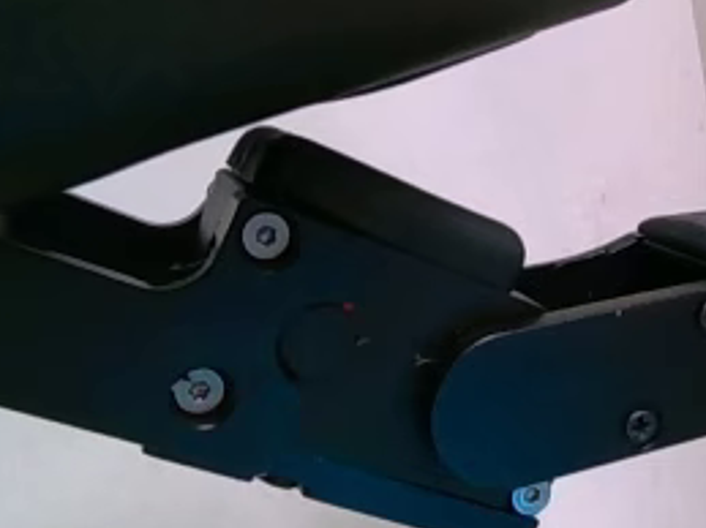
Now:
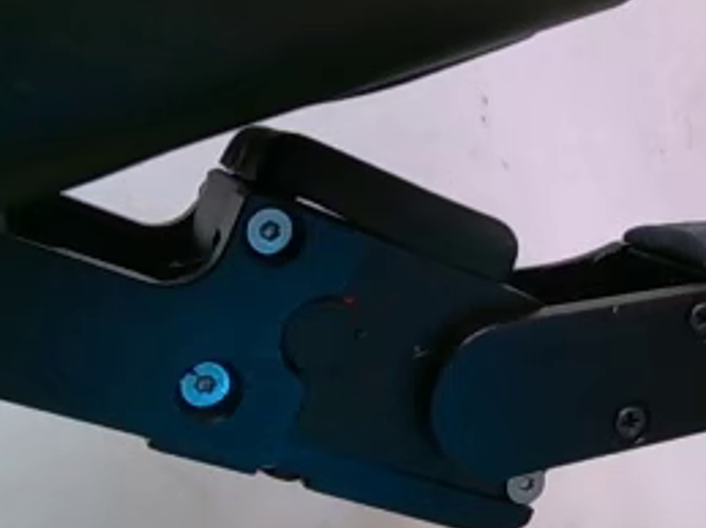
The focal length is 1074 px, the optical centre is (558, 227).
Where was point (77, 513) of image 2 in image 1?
out of view
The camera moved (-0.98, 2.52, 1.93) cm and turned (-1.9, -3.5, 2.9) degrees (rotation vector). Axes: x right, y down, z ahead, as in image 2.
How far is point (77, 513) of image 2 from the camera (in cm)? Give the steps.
In image 1: out of view, so can't triangulate
Depth by eye ≈ 18.2 cm
